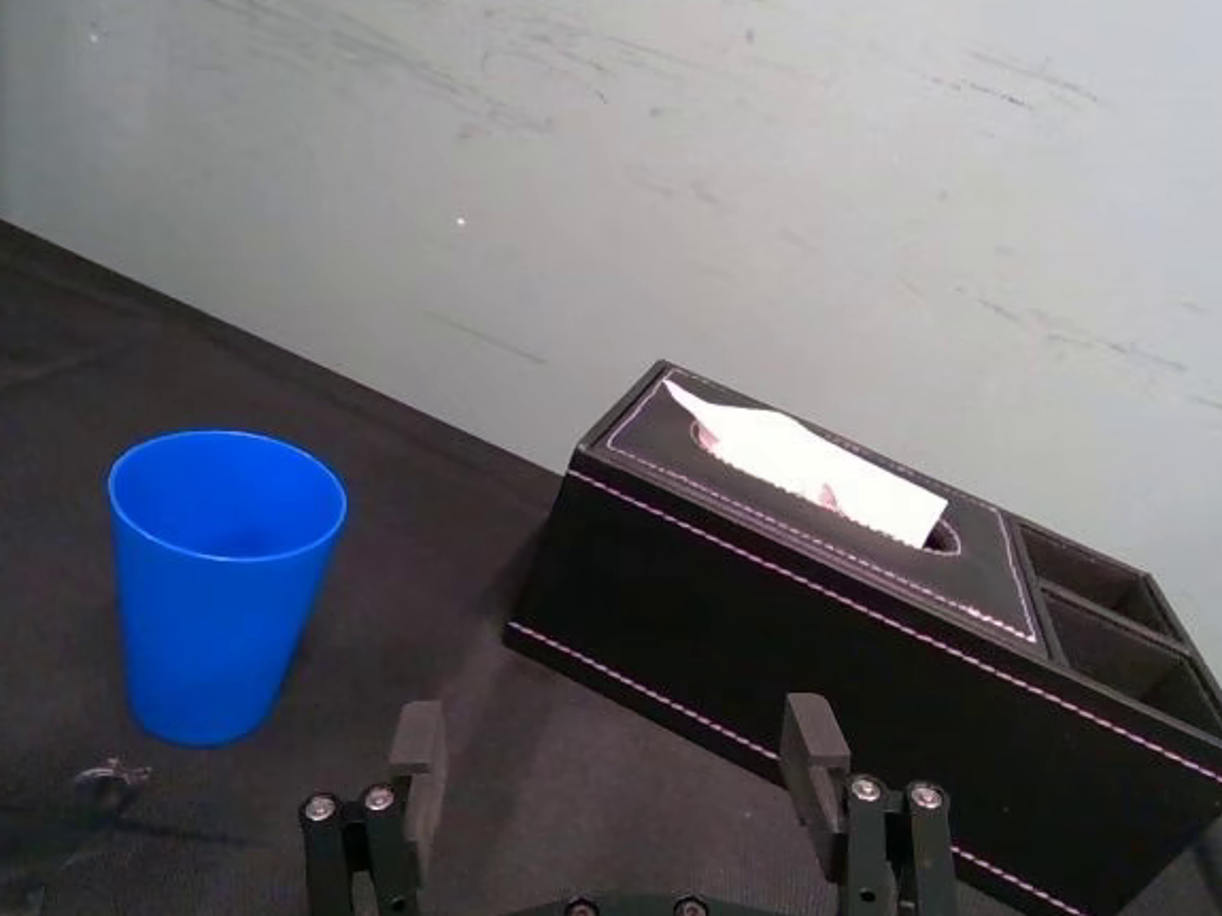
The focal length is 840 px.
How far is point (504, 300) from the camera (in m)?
0.73
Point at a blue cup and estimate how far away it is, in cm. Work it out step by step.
Pixel: (228, 517)
Edges: (227, 432), (227, 740)
Apparent span = 740 − 432 = 308 px
True span ≈ 9.5 cm
Depth = focal length × true span ÷ apparent span = 840 × 9.5 ÷ 308 = 25.9 cm
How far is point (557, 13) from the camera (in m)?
0.63
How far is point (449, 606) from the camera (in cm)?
34.8
